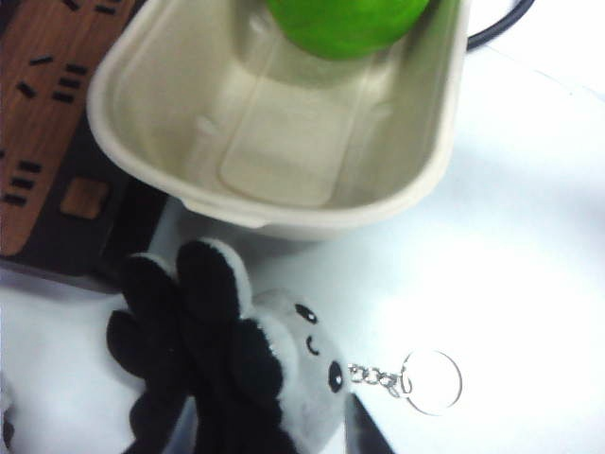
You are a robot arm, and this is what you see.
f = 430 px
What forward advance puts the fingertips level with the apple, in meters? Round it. About 0.13 m.
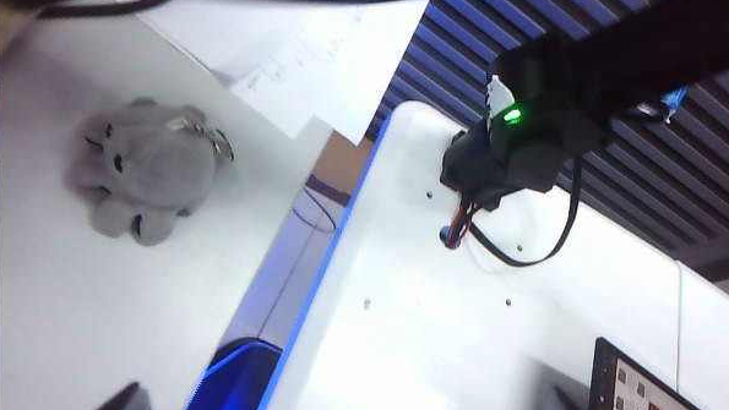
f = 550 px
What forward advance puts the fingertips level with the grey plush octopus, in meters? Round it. About 0.20 m.
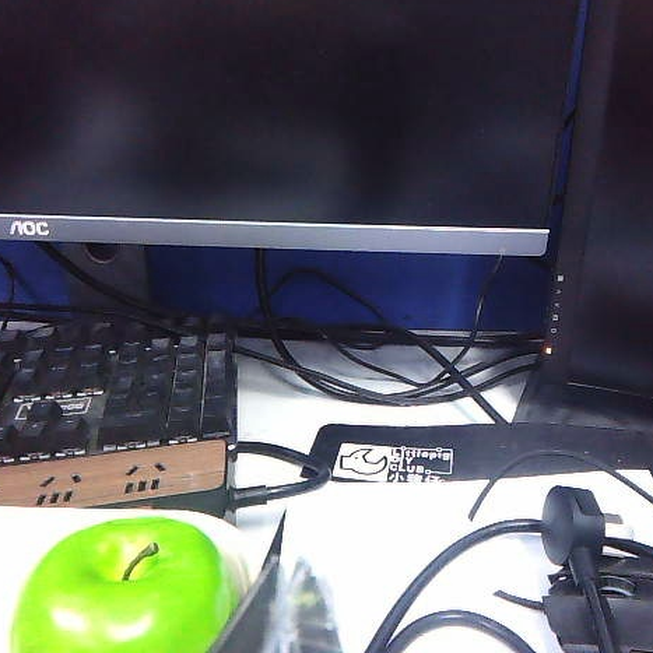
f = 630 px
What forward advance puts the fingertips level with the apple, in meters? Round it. About 0.08 m.
